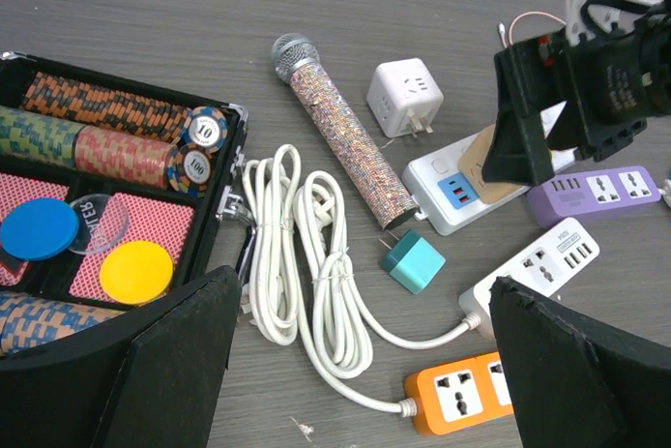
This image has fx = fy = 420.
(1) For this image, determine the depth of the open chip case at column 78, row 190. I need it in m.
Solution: Looking through the camera, the open chip case at column 78, row 190 is about 0.331 m away.
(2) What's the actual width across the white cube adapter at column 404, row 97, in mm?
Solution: The width of the white cube adapter at column 404, row 97 is 81 mm.
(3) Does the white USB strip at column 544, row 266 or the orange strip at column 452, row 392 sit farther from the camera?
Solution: Looking at the white USB strip at column 544, row 266 and the orange strip at column 452, row 392, the one further back is the white USB strip.
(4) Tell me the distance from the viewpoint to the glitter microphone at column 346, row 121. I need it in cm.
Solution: The distance between the lens and the glitter microphone at column 346, row 121 is 40.3 cm.
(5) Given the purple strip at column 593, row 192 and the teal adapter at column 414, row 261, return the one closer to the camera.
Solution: From the camera's viewpoint, the closer of the purple strip at column 593, row 192 and the teal adapter at column 414, row 261 is the teal adapter.
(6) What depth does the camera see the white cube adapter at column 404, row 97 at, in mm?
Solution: The distance from the camera to the white cube adapter at column 404, row 97 is 412 mm.
